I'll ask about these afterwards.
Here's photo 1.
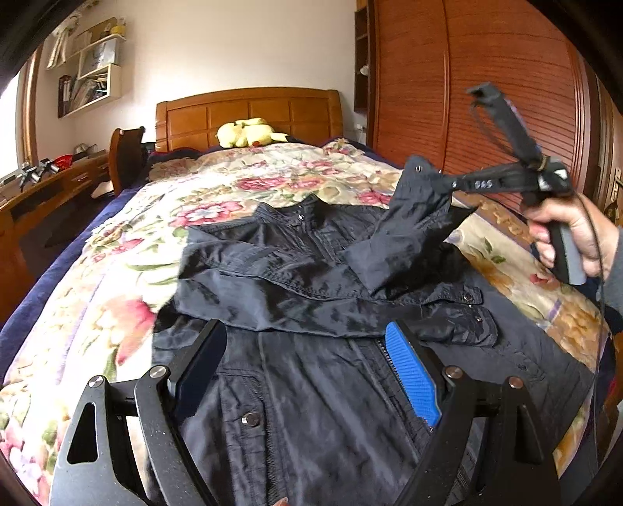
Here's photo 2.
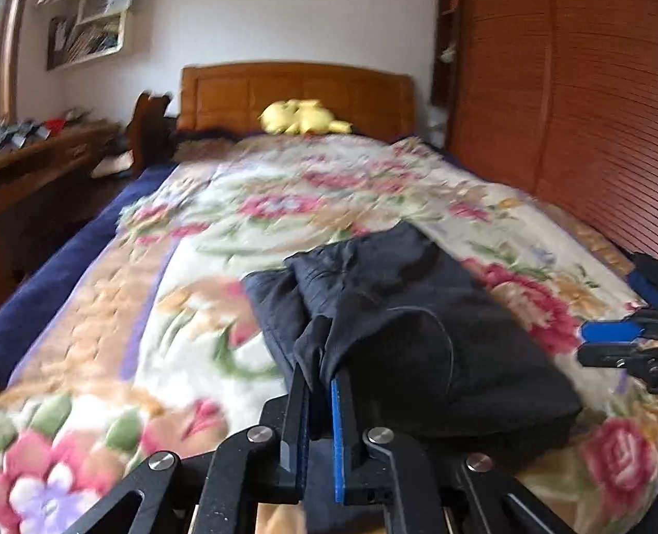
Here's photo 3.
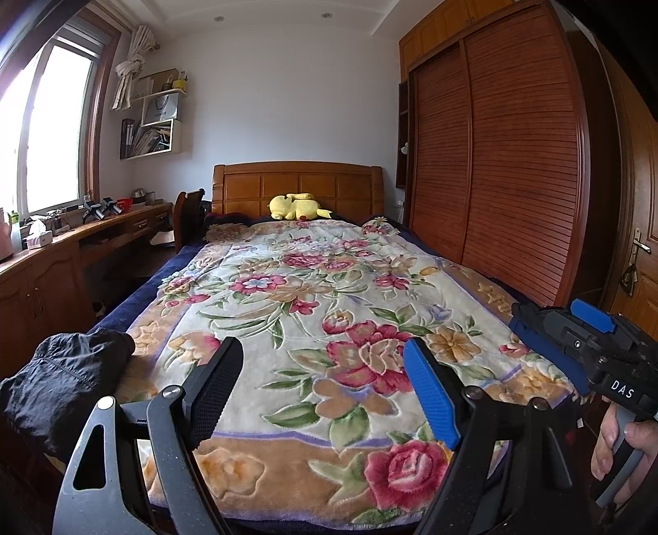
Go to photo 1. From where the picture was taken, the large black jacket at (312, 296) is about 33.2 cm away.
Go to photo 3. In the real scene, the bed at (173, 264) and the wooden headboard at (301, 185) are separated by 121.9 cm, point to point.
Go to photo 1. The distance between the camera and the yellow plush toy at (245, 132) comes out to 134.7 cm.
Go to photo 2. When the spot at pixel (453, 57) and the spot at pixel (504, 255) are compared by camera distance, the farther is the spot at pixel (453, 57).
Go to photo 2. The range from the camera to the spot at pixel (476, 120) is 138.9 cm.
